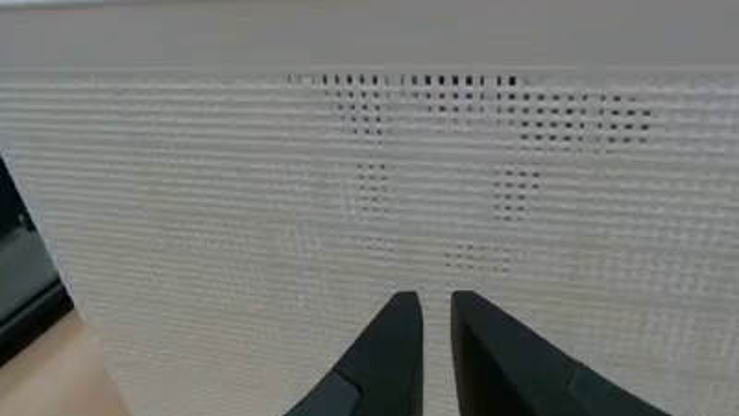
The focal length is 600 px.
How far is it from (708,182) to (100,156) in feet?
0.653

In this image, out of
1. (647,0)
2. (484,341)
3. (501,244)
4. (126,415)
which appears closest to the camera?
(484,341)

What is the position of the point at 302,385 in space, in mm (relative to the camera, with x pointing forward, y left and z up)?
(250, 28, -74)

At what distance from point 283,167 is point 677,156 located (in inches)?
4.57

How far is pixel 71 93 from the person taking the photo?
20.8cm

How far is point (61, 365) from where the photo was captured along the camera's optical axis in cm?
37.5

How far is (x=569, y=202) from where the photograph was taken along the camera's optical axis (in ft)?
0.565

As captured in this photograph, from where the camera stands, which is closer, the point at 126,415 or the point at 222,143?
the point at 222,143

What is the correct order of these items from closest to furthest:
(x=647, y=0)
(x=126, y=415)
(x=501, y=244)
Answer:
1. (x=647, y=0)
2. (x=501, y=244)
3. (x=126, y=415)

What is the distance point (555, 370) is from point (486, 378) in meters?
0.011

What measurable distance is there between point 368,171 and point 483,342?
0.110 metres

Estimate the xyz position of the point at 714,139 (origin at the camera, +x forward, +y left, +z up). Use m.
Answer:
(0.151, -0.088, 0.017)

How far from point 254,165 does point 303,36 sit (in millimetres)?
49

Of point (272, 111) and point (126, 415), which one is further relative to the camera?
point (126, 415)

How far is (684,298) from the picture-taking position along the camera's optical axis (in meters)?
0.177

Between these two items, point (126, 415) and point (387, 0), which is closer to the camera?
point (387, 0)

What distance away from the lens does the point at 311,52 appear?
17.2cm

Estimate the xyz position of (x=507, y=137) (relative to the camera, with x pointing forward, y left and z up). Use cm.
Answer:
(16.8, -3.9, 2.0)

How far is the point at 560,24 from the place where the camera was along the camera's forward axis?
0.148m

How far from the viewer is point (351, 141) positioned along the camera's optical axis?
0.601 feet

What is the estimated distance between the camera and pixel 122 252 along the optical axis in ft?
0.799

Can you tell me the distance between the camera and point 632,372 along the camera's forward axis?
0.645 feet

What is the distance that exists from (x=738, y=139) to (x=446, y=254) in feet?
0.288
